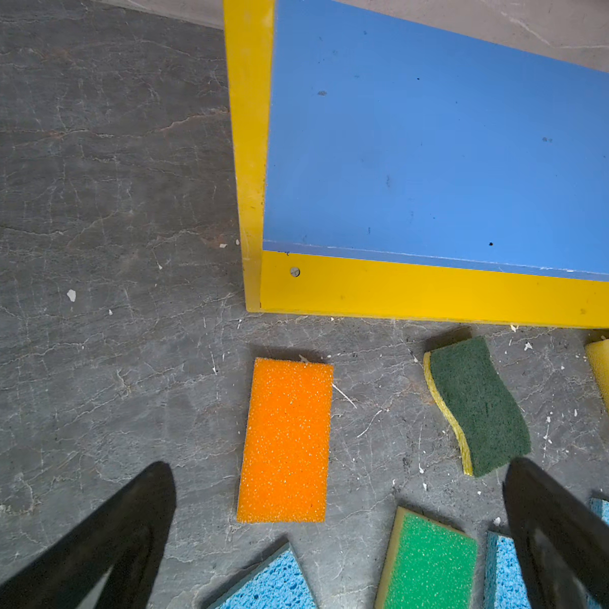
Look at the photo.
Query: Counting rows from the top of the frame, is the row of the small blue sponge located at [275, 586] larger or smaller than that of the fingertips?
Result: larger
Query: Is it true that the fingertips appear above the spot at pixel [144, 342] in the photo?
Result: no
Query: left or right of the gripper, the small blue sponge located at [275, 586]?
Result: left
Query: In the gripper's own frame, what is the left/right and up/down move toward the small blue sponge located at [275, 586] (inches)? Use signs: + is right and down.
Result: -1.9, 8.2
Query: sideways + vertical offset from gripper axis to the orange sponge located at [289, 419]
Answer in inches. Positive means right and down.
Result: -1.7, 5.0
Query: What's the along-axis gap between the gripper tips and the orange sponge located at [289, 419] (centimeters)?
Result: 14.5
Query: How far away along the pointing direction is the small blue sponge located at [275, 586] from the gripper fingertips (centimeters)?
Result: 7.0
